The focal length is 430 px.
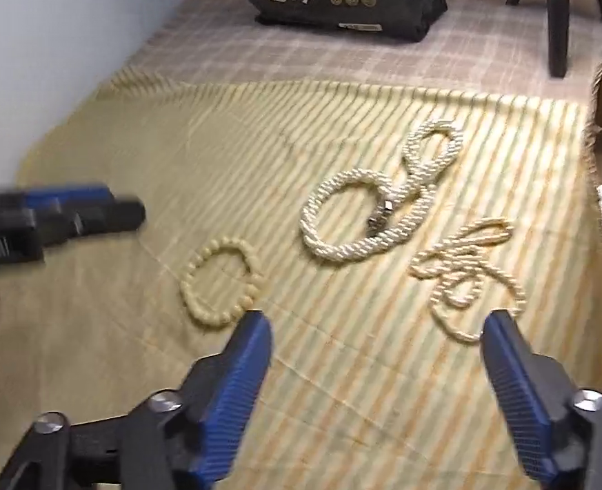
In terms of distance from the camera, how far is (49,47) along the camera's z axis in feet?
1.45

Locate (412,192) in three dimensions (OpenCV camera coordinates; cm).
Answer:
(6.7, -3.1, 24.9)

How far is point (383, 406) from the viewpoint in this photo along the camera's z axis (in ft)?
0.63

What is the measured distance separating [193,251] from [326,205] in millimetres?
98

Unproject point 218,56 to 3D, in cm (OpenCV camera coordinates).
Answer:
(-9.9, -20.8, 44.0)

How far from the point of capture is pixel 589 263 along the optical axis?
183mm

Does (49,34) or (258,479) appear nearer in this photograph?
(258,479)

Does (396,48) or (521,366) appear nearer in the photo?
(521,366)

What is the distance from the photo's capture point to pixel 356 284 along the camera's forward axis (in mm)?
231

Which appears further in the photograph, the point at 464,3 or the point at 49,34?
the point at 49,34

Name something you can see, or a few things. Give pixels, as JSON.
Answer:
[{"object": "thick white pearl necklace", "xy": [383, 191]}, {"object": "thin pearl strand", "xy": [469, 277]}]

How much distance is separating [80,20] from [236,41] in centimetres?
24.1

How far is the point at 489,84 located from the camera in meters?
0.28

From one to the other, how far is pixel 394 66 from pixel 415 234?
17.1 centimetres

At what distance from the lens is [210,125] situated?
364mm

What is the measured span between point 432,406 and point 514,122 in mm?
190

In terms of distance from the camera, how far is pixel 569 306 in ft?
0.58

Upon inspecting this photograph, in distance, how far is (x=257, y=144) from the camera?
1.071 feet
